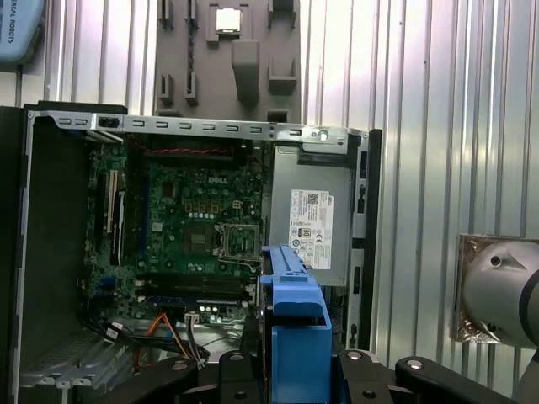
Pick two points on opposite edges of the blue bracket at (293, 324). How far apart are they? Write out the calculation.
Actual span ≈ 2.1 cm
Opposite edges: (272, 326), (329, 321)
Span in the image = √((329 − 272)² + (326 − 321)²) = 57 px
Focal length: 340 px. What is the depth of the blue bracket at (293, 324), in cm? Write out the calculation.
Distance = focal length × actual span / span in the image = 340 × 2.1 / 57 = 12.5 cm
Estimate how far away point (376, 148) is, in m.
0.320
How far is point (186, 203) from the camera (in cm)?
46.8
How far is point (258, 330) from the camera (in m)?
0.141
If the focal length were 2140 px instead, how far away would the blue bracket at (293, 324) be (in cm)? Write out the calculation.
Distance = focal length × actual span / span in the image = 2140 × 2.1 / 57 = 78.8 cm
